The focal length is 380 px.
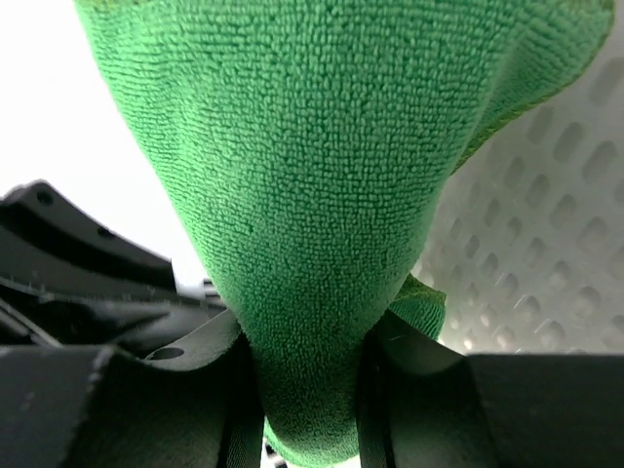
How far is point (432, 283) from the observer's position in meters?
0.181

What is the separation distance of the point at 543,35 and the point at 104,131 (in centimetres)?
61.3

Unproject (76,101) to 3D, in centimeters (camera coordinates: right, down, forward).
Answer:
(-32.3, -17.9, 52.8)

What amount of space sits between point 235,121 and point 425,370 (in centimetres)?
4.7

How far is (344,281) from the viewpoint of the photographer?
7.7 cm

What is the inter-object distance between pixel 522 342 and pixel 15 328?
8.71 inches

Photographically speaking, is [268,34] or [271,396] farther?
[271,396]

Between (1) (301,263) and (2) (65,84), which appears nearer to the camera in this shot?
(1) (301,263)

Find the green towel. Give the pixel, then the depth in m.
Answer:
(322, 175), 0.066 m

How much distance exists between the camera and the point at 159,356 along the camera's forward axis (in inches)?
2.86

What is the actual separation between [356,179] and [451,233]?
109mm

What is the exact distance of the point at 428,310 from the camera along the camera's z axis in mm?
134

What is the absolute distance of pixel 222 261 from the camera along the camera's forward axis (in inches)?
3.13

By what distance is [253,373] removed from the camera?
0.253 ft

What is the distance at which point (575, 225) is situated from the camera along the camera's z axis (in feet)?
0.362

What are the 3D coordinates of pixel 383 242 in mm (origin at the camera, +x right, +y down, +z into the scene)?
(14, 2, 75)

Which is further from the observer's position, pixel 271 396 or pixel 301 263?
pixel 271 396

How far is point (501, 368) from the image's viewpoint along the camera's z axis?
34mm
